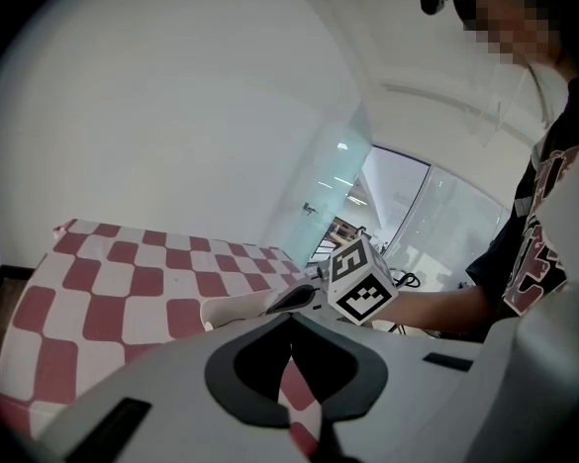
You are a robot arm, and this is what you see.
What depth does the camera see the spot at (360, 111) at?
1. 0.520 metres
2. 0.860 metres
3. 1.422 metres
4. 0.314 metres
3. 1.422 metres
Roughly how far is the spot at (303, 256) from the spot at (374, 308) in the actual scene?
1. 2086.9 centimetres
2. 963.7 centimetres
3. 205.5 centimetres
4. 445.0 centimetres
3. 205.5 centimetres
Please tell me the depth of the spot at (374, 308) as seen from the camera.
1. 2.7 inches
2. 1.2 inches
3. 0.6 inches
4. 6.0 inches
4. 6.0 inches
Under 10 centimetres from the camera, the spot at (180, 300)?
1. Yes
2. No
2. No
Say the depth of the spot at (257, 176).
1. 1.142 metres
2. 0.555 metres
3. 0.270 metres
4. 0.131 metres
1. 1.142 metres
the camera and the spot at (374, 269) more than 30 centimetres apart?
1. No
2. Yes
1. No
